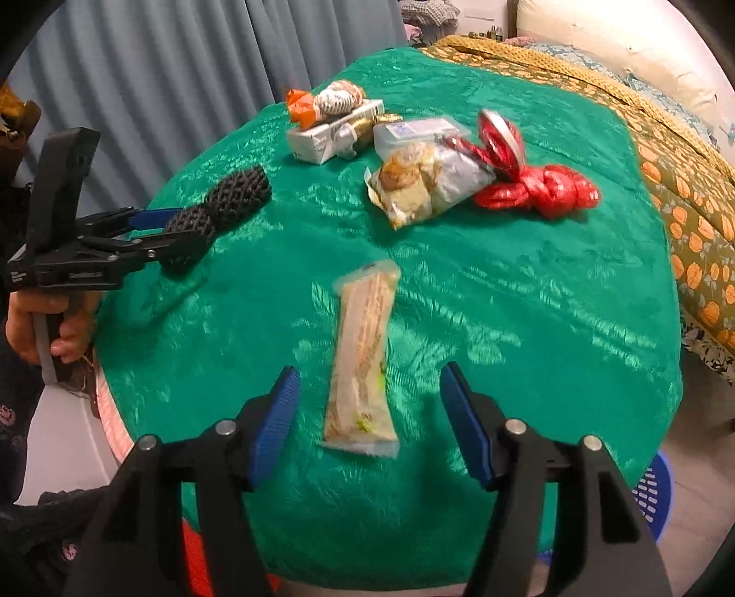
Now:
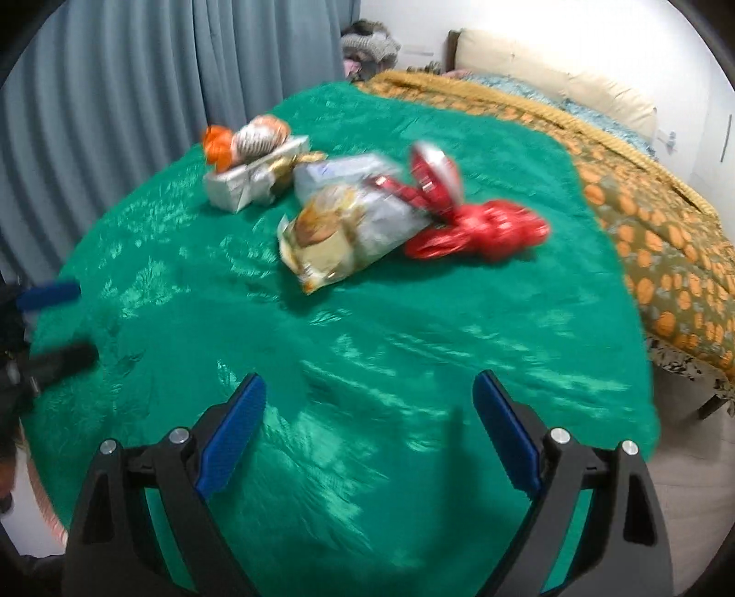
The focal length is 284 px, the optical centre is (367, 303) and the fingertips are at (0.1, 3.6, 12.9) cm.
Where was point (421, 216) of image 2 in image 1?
[489, 173]
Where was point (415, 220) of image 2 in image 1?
[484, 176]
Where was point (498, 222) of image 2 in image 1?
[554, 184]
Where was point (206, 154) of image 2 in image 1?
[290, 113]
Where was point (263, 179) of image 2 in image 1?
[348, 136]
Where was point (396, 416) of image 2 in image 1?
[462, 331]
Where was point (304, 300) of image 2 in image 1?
[389, 235]
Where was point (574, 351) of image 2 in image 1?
[615, 303]
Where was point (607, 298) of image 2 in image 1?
[650, 265]
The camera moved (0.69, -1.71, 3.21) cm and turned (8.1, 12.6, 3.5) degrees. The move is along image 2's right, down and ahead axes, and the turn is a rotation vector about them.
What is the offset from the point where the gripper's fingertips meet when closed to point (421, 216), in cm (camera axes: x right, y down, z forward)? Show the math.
Match in image 1: (489, 173)
Lens distortion: too large to triangulate
Depth by eye ~ 15.8 cm
Right of the camera ~ 3.2 cm
Down from the camera ~ -5.0 cm
From the fingertips = (right, down, depth) - fingertips = (3.2, -5.0, 15.8) - (0.1, 3.6, 12.9) = (3.1, -8.6, 2.9) cm
Between the fingers? no
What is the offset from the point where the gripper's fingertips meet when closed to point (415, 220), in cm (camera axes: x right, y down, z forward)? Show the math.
Match in image 1: (484, 176)
Lens distortion: too large to triangulate
Depth by eye ~ 15.8 cm
Right of the camera ~ 2.8 cm
Down from the camera ~ -4.8 cm
From the fingertips = (right, down, depth) - fingertips = (2.8, -4.8, 15.8) - (0.1, 3.6, 12.9) = (2.7, -8.4, 2.9) cm
Between the fingers? no
